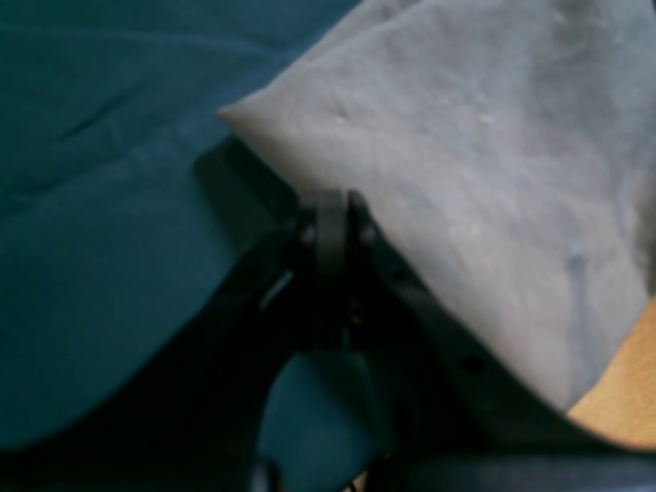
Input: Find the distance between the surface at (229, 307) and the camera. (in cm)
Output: roughly 7.3 centimeters
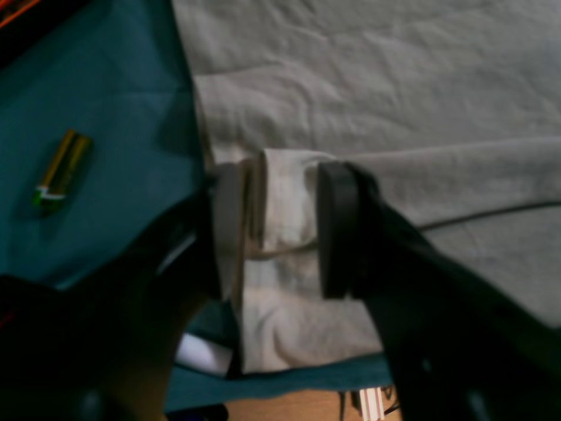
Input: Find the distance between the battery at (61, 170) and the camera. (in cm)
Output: roughly 19.5 centimeters
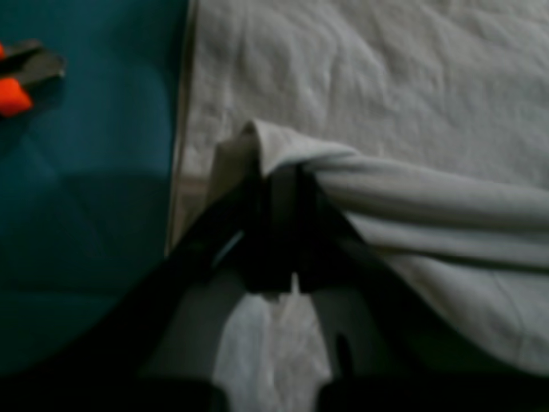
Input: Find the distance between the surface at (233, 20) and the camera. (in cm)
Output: roughly 14.7 centimeters
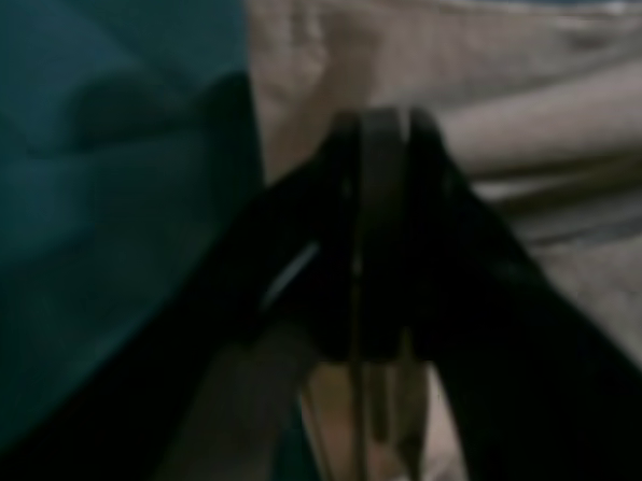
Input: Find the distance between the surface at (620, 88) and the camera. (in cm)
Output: roughly 14.9 centimeters
